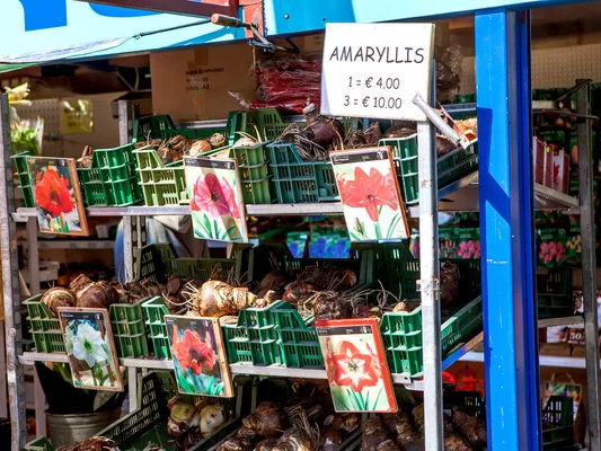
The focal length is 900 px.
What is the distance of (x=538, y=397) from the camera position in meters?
3.03

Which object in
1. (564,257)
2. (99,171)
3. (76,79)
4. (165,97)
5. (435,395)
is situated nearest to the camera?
(435,395)

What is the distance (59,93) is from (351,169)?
477cm

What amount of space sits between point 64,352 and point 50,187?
0.64 m

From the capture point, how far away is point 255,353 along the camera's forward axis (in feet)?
10.0

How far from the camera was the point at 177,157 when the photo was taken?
11.2 feet

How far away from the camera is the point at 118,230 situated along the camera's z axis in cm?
538

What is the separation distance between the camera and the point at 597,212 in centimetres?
499

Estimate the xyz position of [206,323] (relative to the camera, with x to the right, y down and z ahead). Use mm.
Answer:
(-322, 336, 3092)

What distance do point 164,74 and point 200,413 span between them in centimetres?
147

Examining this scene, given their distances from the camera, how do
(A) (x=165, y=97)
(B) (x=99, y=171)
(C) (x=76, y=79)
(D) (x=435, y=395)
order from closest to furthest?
(D) (x=435, y=395), (B) (x=99, y=171), (A) (x=165, y=97), (C) (x=76, y=79)

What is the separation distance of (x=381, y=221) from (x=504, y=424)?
789 mm

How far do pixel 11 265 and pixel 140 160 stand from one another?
0.71 metres

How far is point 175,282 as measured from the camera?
362 centimetres

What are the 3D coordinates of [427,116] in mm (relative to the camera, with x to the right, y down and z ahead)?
(363, -310, 2558)

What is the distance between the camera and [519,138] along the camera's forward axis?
9.74 ft

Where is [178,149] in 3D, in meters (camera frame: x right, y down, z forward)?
(-0.48, -0.30, 3.51)

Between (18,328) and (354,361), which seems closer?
(354,361)

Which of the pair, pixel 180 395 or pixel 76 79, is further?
pixel 76 79

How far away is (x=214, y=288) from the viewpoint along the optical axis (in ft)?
10.5

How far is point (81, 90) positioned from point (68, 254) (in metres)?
1.28

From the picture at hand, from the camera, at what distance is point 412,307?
119 inches

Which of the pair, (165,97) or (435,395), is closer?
(435,395)
